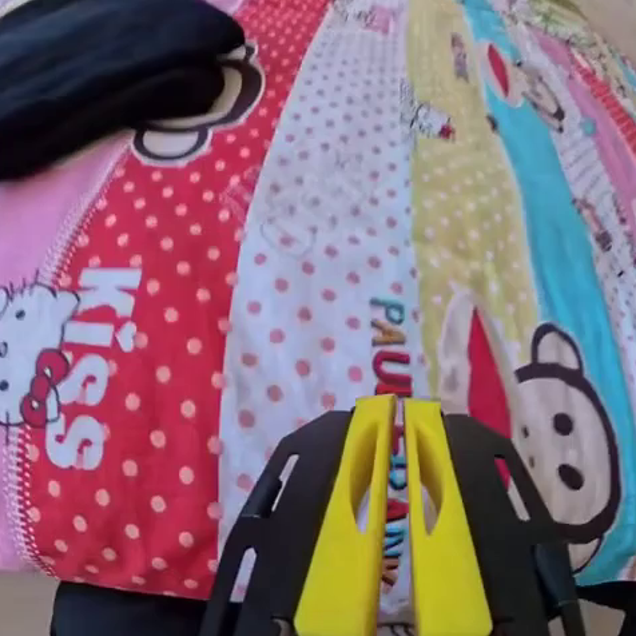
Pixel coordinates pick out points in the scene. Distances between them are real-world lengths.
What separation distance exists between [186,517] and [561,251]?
35.0 cm

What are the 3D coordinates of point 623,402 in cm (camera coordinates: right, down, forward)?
(25.2, 5.9, 23.9)

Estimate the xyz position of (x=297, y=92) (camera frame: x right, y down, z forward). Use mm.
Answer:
(-26, -197, 310)

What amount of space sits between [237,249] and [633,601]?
1.980 ft

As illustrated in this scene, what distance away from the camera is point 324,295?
0.21 meters

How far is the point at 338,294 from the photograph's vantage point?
0.21m

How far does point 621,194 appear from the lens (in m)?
0.40

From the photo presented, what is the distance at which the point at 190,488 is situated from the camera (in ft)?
0.51

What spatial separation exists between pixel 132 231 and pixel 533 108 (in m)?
0.51

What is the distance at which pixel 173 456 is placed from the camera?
0.16 metres

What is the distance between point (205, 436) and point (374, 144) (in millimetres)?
250

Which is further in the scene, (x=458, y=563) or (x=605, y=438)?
(x=605, y=438)

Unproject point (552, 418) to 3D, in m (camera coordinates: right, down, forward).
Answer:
(0.151, 0.060, 0.204)

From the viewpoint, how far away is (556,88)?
510 mm

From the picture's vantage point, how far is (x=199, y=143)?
0.26 meters

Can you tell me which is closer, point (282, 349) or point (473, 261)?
point (282, 349)

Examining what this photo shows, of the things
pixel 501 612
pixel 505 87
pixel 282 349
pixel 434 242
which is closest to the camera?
pixel 501 612

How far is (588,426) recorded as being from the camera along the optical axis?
212 mm

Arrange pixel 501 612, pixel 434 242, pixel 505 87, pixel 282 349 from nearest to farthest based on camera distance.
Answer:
pixel 501 612 → pixel 282 349 → pixel 434 242 → pixel 505 87

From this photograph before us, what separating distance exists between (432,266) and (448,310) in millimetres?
34

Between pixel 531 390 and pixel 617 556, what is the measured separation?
0.534 feet

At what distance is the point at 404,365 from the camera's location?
19.4 centimetres
